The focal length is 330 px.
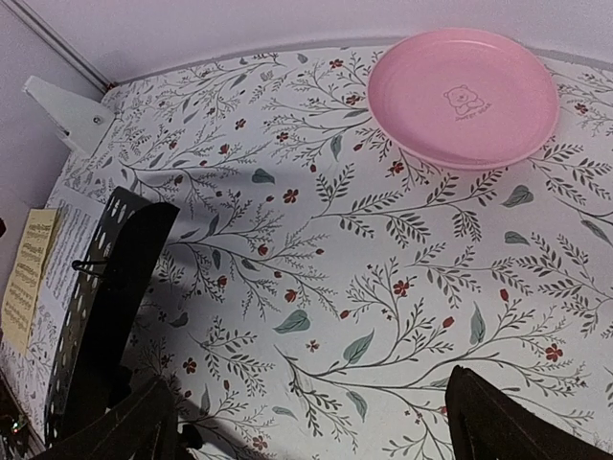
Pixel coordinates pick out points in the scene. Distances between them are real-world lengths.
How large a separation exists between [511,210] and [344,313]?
0.17m

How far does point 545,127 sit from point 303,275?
26.4cm

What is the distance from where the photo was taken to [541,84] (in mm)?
249

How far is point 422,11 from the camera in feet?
1.08

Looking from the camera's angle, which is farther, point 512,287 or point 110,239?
point 110,239

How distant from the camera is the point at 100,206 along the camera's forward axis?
459 mm

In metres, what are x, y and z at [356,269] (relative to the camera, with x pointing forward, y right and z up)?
(0.273, 0.041, -0.035)

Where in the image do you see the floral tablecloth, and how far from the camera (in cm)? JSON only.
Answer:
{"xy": [364, 288], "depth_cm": 26.5}

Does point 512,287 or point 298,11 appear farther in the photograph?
point 298,11

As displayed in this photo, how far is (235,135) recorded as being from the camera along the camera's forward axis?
0.39 m

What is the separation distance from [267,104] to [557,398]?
1.423ft

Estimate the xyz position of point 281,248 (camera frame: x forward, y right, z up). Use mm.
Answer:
(308, -25, -19)

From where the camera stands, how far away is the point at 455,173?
0.894 feet

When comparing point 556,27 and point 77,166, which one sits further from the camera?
point 77,166

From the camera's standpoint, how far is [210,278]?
0.32 metres

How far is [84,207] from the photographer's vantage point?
1.575 feet

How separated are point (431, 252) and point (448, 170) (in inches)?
3.17

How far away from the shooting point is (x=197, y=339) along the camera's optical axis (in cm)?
30.2
